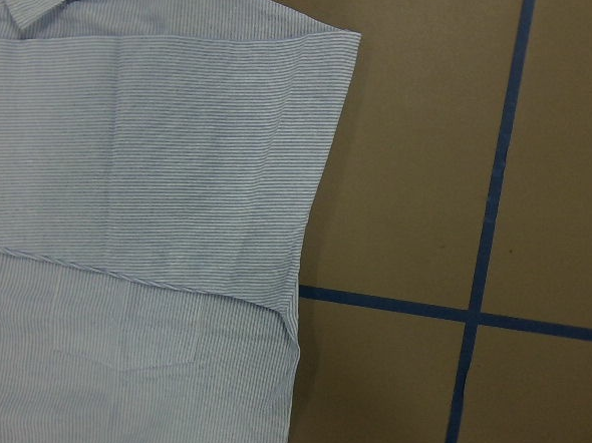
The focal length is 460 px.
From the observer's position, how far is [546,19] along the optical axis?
0.357 m

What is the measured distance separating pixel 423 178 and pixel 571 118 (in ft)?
0.413

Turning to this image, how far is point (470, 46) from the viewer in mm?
358

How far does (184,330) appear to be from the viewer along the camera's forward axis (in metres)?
0.358

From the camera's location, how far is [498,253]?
36.3 cm

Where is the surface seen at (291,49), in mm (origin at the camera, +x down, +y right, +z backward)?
(-131, -3, -352)

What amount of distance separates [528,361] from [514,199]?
5.06 inches

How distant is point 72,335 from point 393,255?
25.5 cm

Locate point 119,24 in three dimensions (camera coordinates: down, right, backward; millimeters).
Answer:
(-150, -134, -351)

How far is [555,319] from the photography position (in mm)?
366

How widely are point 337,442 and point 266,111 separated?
26.4 cm

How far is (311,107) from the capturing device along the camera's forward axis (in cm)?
34.9

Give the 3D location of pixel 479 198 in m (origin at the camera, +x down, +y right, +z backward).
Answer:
(-0.018, 0.144, -0.362)

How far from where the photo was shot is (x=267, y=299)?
1.161 ft

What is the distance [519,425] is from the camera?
0.369 metres

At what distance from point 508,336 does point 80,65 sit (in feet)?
1.285

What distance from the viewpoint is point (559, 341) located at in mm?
367

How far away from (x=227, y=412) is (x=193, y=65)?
0.881ft
